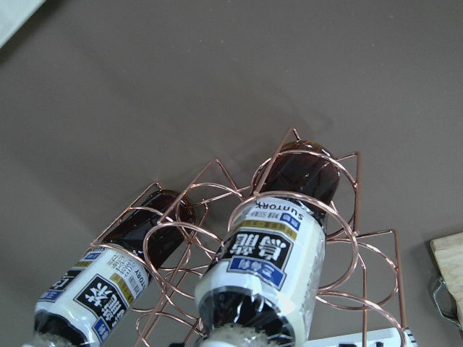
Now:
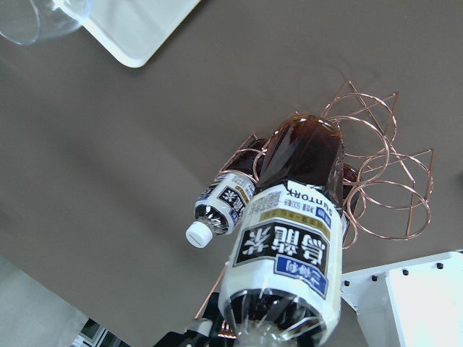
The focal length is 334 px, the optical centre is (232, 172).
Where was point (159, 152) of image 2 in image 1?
[19, 194]
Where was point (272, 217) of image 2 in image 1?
moved
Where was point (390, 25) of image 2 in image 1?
[354, 57]
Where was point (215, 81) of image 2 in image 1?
[100, 103]
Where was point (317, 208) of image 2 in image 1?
moved
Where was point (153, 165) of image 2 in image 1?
[12, 209]
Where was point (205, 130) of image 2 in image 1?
[87, 170]
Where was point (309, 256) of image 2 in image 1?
moved
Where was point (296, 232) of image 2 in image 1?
moved
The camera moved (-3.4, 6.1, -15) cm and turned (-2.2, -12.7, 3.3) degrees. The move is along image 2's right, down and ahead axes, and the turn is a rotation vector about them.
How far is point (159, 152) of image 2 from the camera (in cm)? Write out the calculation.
In image 1: (19, 194)
Lens distortion: small
Corrected for the turn = (19, 194) rotated by (2.2, 12.7, -3.3) degrees = (113, 188)
Disparity in x = 113 - 159 = -46 px
Pixels from centre = 113 - 232 = -119 px
Depth = (focal length * move right - pixels from centre * move ahead) / disparity = (334 * (-3.4) - (-119) * (-15)) / (-46) = (-1135.6 - 1785) / (-46) = -2920.6 / (-46) = 63.5 cm
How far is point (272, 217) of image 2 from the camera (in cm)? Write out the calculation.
In image 1: it moved, so can't triangulate
Depth by eye ≈ 19.6 cm
